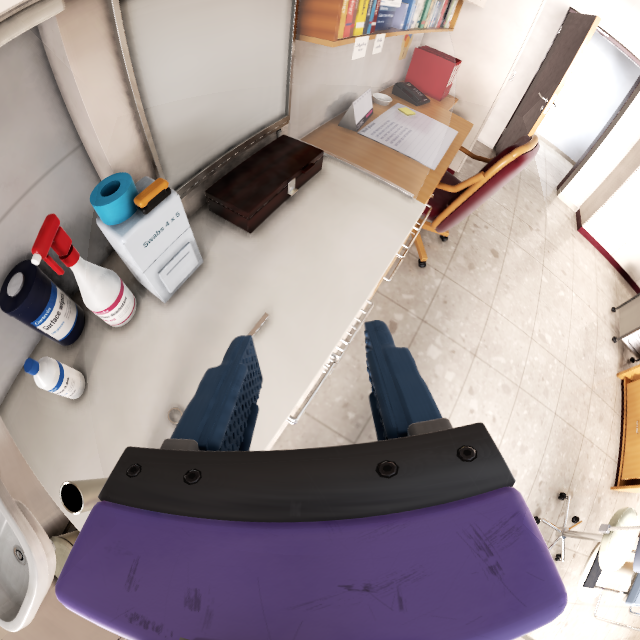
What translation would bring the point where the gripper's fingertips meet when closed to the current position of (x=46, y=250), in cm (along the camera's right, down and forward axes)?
(-41.6, -12.3, 16.4)

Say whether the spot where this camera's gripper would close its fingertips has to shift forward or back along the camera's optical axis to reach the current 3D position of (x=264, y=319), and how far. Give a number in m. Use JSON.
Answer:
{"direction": "forward", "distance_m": 0.468}

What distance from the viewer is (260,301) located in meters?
0.642

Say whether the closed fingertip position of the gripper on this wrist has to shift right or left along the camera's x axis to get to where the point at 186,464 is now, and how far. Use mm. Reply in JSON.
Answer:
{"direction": "left", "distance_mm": 27}

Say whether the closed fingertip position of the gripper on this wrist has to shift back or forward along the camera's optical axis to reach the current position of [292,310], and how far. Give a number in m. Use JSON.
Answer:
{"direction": "forward", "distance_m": 0.490}

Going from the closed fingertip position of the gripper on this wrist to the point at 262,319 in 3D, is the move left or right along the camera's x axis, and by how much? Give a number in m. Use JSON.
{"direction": "left", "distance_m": 0.116}

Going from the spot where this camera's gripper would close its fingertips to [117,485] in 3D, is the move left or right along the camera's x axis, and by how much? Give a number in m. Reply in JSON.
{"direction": "left", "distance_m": 0.045}

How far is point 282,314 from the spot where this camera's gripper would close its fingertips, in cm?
49.0

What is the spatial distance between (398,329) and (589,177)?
310.5cm

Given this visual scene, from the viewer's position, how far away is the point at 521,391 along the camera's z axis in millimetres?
1573

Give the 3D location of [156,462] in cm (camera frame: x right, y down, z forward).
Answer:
(-4.1, 3.6, 6.1)

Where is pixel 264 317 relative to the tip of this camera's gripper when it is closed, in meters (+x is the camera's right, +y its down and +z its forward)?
(-0.112, -0.022, 0.470)

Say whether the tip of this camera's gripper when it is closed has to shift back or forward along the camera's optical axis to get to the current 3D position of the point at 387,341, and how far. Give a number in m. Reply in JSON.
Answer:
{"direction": "back", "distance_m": 0.029}

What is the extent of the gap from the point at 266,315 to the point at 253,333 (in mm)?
48

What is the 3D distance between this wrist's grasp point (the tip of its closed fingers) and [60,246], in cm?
48.8

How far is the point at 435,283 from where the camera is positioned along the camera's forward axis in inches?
71.15

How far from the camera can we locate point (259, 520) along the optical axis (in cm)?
4.7

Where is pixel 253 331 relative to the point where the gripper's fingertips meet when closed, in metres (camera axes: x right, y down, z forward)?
(-0.132, 0.007, 0.455)

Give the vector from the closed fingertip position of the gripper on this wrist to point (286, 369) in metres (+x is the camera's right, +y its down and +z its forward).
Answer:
(-0.062, 0.082, 0.437)
